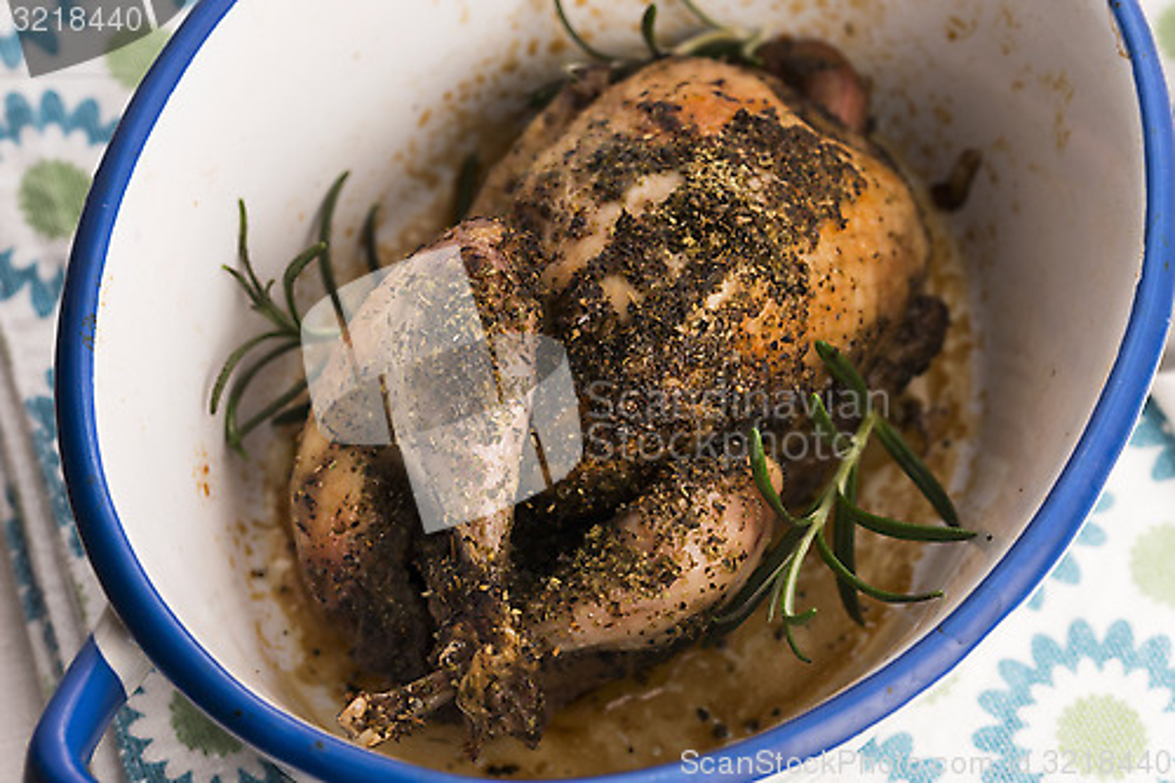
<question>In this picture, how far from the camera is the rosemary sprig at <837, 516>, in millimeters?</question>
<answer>446 millimeters</answer>
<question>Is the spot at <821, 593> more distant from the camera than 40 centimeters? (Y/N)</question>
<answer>Y</answer>
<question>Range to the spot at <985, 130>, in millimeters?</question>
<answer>517 millimeters</answer>
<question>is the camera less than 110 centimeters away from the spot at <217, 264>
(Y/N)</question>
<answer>Y</answer>
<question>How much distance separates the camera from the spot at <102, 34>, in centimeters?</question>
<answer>52.9 centimeters</answer>
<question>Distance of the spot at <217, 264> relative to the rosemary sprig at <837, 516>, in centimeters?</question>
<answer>16.7 centimeters</answer>
